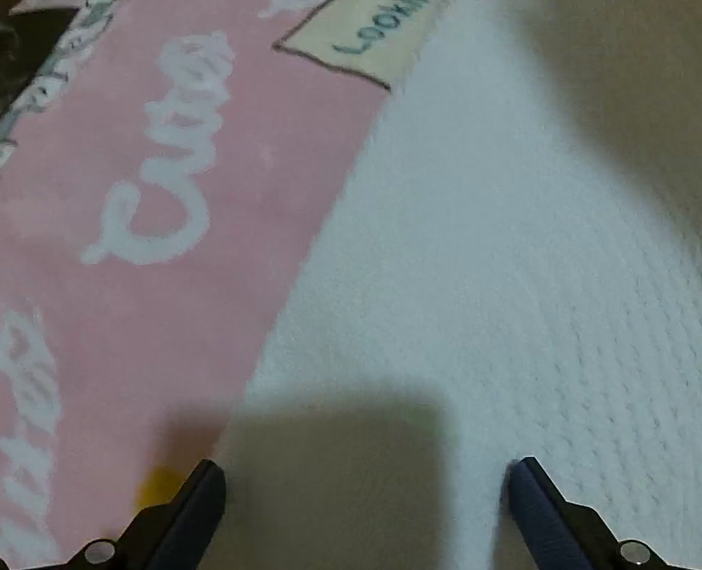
(1) Please compare the white textured garment near (x=568, y=308) and the pink printed blanket near (x=112, y=238) and say which is nearer to the camera.
[A] the pink printed blanket
[B] the white textured garment
Solution: [B]
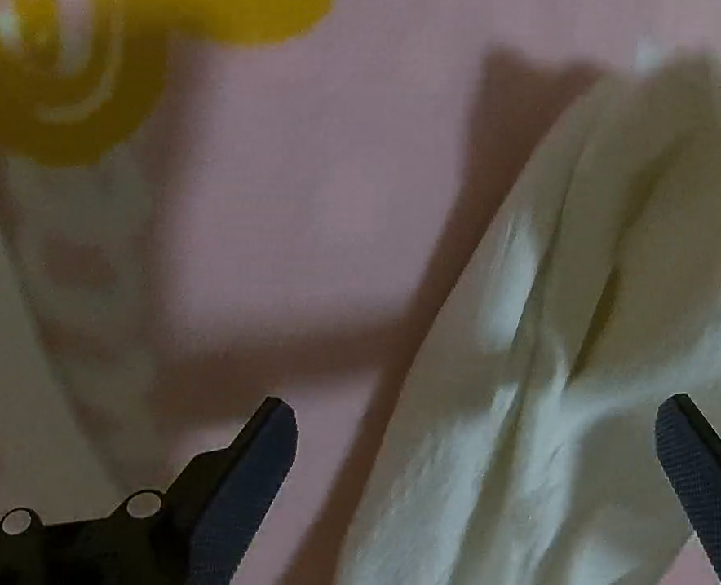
(2) Please compare the surface at (x=165, y=29) and the white ribbed knit garment near (x=548, y=502) and say which is nearer to the camera.
[A] the surface at (x=165, y=29)
[B] the white ribbed knit garment near (x=548, y=502)
Solution: [A]
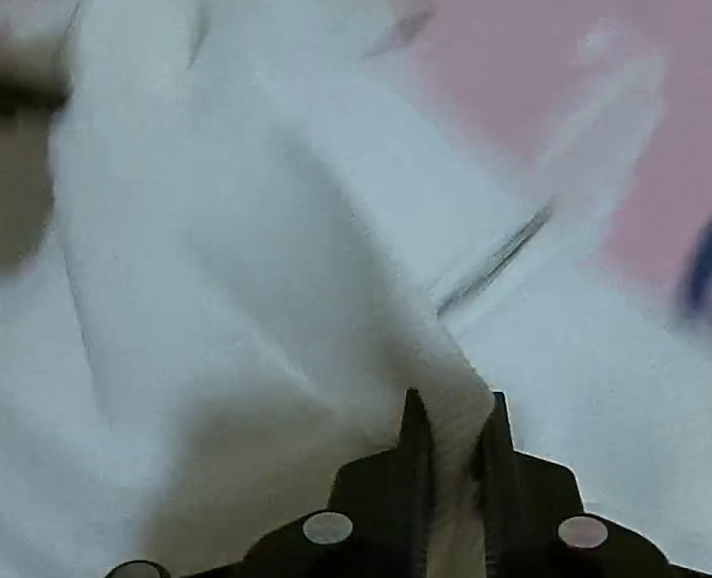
(3) Please compare the surface at (x=557, y=363) and the surface at (x=560, y=162) and say which is nearer to the camera.
[A] the surface at (x=557, y=363)
[B] the surface at (x=560, y=162)
Solution: [A]
